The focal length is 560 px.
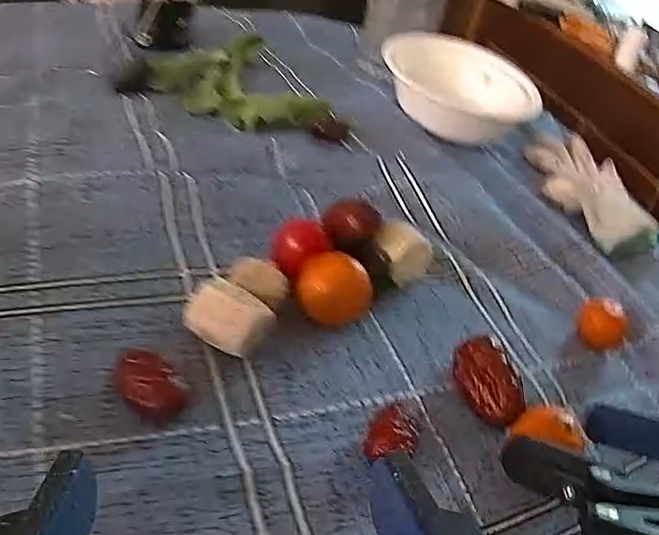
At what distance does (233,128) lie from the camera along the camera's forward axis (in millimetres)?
386

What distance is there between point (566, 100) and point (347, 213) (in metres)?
0.81

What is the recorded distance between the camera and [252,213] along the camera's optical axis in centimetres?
30.2

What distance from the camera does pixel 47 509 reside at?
0.267 feet

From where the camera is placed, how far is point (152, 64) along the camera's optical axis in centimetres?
42.0

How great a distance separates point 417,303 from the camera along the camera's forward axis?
0.954 ft

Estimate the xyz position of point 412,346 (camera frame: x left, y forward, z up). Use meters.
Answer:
(-0.040, 0.264, -0.037)

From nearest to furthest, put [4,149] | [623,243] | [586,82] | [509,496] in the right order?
1. [509,496]
2. [4,149]
3. [623,243]
4. [586,82]

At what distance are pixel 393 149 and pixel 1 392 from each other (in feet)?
1.08

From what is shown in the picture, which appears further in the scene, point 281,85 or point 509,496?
point 281,85

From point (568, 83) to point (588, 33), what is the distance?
0.338 ft

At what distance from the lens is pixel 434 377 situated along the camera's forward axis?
251mm

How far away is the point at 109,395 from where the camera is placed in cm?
19.5

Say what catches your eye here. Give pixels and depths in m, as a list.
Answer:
- orange [542,425]: 0.211 m
- blue checked tablecloth [20,212]: 0.252 m

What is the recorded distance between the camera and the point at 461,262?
329mm

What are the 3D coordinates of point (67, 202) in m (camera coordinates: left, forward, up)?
(0.132, 0.261, 0.035)

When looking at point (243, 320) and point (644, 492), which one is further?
point (243, 320)

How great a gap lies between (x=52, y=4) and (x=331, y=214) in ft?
1.76
